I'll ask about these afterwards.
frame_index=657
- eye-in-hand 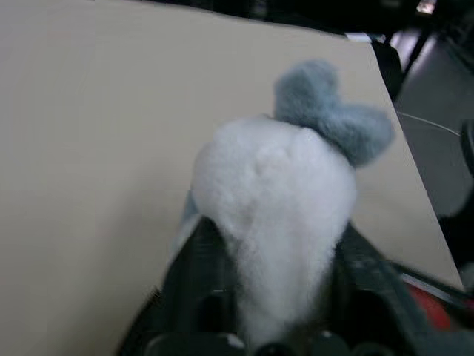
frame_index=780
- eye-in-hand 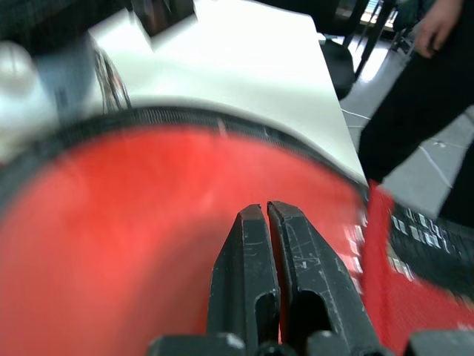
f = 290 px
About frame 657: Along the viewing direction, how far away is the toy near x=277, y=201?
6.5 centimeters.
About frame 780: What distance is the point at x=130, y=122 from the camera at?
14.9 centimeters.
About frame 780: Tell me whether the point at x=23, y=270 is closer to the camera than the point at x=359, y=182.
Yes.
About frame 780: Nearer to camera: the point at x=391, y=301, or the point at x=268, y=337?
The point at x=268, y=337.
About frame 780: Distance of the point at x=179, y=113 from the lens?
16.9 centimeters.
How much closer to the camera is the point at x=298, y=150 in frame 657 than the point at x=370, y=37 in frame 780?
85.4 centimeters.
